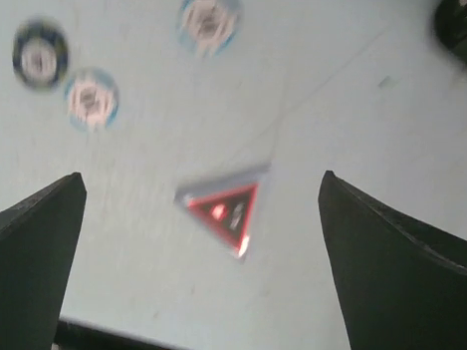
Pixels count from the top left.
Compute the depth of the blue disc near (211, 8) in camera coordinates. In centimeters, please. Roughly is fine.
29

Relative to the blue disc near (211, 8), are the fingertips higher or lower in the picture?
lower

